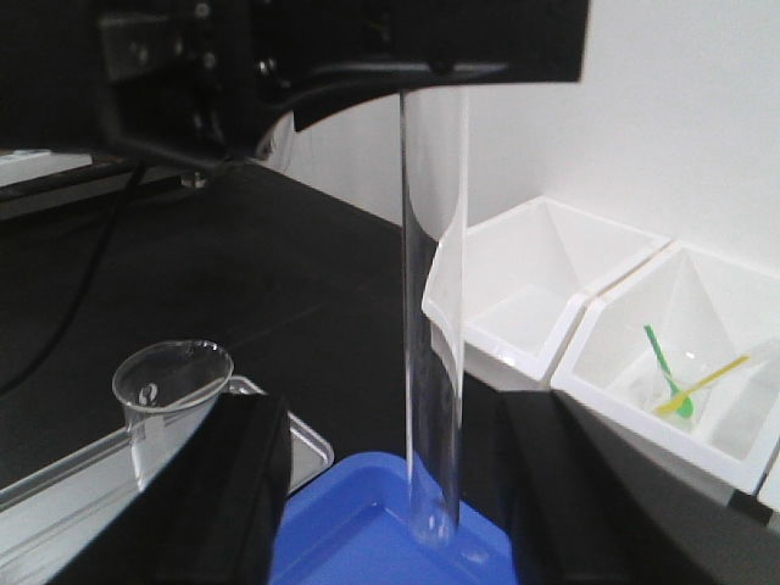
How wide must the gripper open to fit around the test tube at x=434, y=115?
roughly 14 mm
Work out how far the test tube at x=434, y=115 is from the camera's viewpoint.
roughly 136 mm
